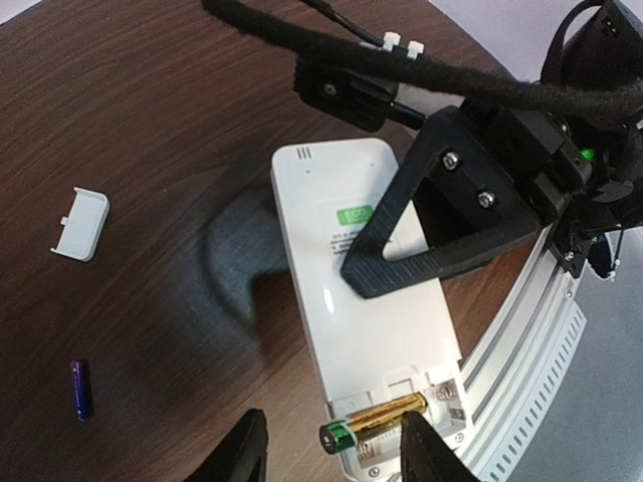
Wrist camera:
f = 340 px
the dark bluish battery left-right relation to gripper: left
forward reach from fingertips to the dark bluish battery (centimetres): 7
